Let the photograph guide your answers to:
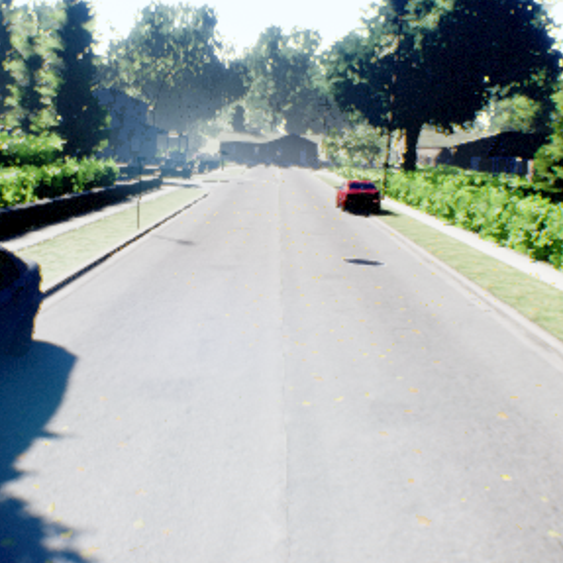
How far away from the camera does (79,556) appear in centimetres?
444

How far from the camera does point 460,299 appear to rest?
46.9 feet

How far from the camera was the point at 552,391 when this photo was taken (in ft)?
29.5

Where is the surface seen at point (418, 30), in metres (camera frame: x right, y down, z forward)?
(11.20, -21.24, 53.33)

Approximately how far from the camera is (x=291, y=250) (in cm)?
1906

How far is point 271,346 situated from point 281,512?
4.41 meters

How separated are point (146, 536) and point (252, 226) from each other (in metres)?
19.7

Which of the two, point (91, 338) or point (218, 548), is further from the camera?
point (91, 338)

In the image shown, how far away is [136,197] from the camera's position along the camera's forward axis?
32.1 m

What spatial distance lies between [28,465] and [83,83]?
51476 mm

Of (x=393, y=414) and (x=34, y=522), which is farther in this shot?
(x=393, y=414)

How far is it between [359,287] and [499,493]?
861 cm

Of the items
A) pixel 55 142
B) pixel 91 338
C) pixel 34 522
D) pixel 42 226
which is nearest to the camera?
pixel 34 522

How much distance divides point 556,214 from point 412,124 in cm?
4414

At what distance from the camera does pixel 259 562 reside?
467 centimetres

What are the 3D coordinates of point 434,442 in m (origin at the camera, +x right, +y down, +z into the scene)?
(1.54, 1.65, 6.98)

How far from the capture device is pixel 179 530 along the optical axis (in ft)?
16.0

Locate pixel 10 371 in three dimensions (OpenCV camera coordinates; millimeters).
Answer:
(-3421, 1123, 7587)

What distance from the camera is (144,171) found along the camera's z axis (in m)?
54.5

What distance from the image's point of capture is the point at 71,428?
20.6 feet

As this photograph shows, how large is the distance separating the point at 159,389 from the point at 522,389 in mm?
4818

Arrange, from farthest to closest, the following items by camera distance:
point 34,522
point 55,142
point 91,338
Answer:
point 55,142 > point 91,338 > point 34,522
